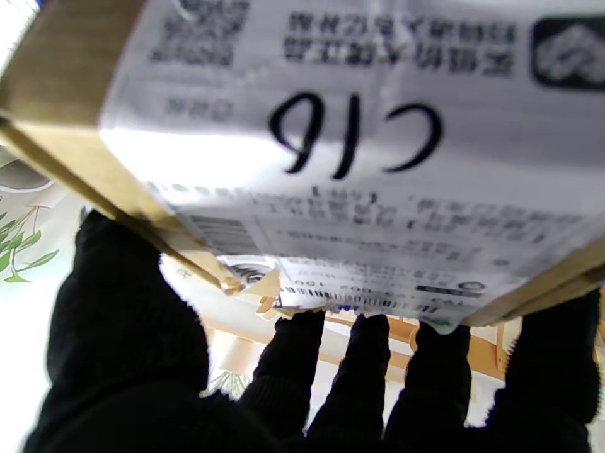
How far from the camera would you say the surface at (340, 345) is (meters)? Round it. That's 0.52 meters.
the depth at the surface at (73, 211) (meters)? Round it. About 0.55 meters.
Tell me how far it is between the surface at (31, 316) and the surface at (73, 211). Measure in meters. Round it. Close to 0.16 meters.
